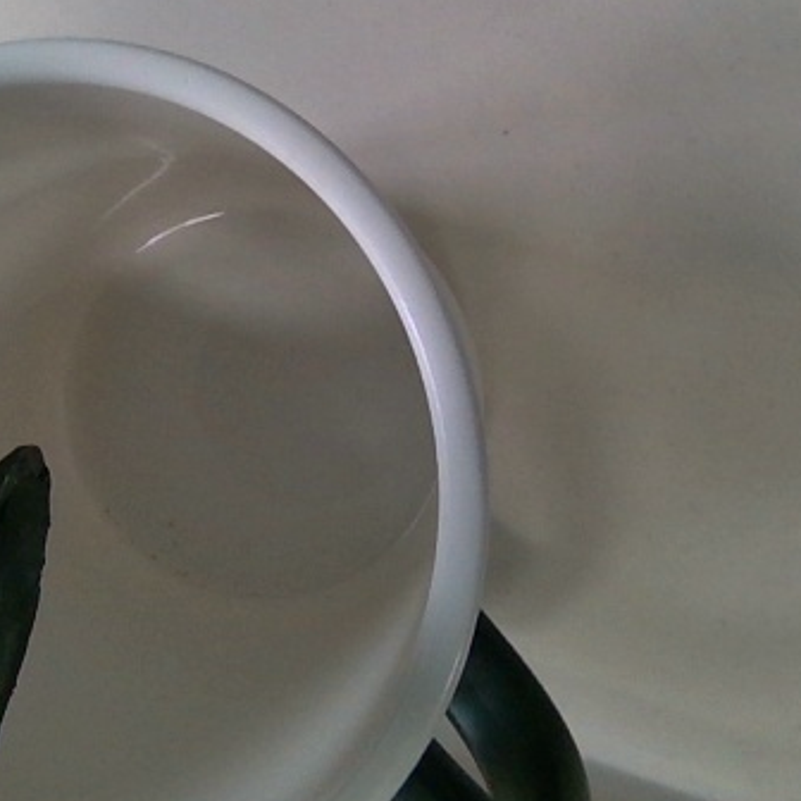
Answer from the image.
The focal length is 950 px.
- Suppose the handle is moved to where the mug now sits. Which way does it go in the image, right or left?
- left
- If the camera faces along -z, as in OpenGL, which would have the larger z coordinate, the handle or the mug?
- the handle
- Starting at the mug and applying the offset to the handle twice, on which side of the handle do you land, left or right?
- right
